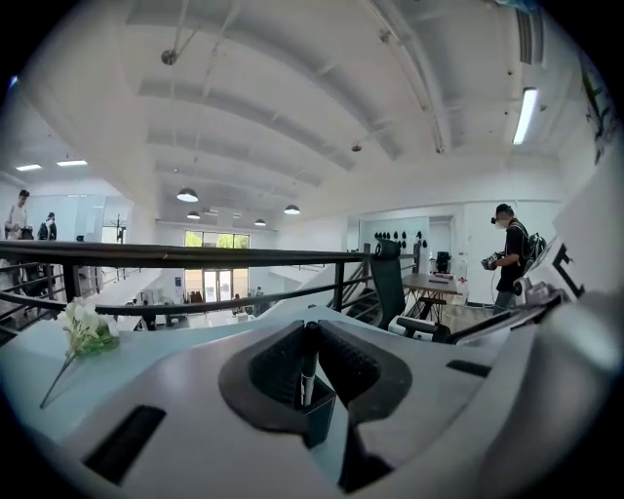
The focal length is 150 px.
Does pixel <208, 188> fall at a range of less than 900cm from the camera? (Y/N)
Y.
What's the depth to pixel <257, 223>?
The depth is 668cm.
Would pixel <325, 136> be farther from the viewpoint than pixel <285, 302>? (Y/N)
Y.
Depth-wise, pixel <265, 228> or pixel <241, 149>: which comes first?
Pretty sure it's pixel <241, 149>.
